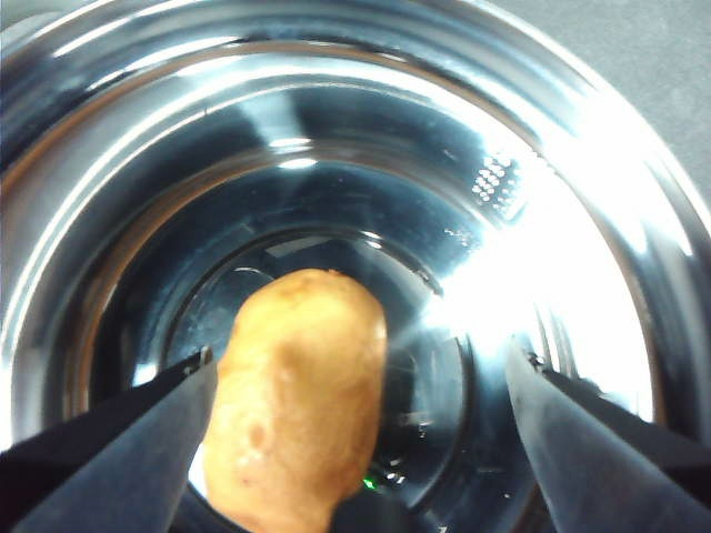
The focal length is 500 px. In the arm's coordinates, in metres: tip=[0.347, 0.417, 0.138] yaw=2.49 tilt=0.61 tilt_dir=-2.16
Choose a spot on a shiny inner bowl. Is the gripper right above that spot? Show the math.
Shiny inner bowl: pixel (334, 133)
Going straight down, the gripper lands at: (365, 364)
Error right in the image ≈ -0.013 m
Error up in the image ≈ 0.087 m
Image right, in the arm's axes = (cos(yaw), sin(yaw)) = (cos(2.49), sin(2.49)) = (-0.795, 0.606)
Image up, in the arm's axes = (-sin(yaw), cos(yaw)) = (-0.606, -0.795)
Move = error right × image right + error up × image up = -0.013 × (-0.795, 0.606) + 0.087 × (-0.606, -0.795) = (-0.042, -0.077) m
Target = tip + move = (0.347, 0.417) + (-0.042, -0.077) = (0.305, 0.340) m
Distance to move = √((-0.042)² + (-0.077)²) = 0.088 m
Lined up (within 0.02 m)? 0.088 ≥ 0.02, so no
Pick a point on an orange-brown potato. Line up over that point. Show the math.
Orange-brown potato: pixel (294, 401)
Going straight down, the gripper lands at: (365, 364)
Error right in the image ≈ -0.021 m
Error up in the image ≈ -0.011 m
Image right, in the arm's axes = (cos(yaw), sin(yaw)) = (cos(2.49), sin(2.49)) = (-0.795, 0.606)
Image up, in the arm's axes = (-sin(yaw), cos(yaw)) = (-0.606, -0.795)
Move = error right × image right + error up × image up = -0.021 × (-0.795, 0.606) + (-0.011) × (-0.606, -0.795) = (0.023, -0.004) m
Target = tip + move = (0.347, 0.417) + (0.023, -0.004) = (0.370, 0.413) m
Distance to move = √(0.023² + (-0.004)²) = 0.023 m
Lined up before moving (within 0.02 m)? 0.023 ≥ 0.02, so no
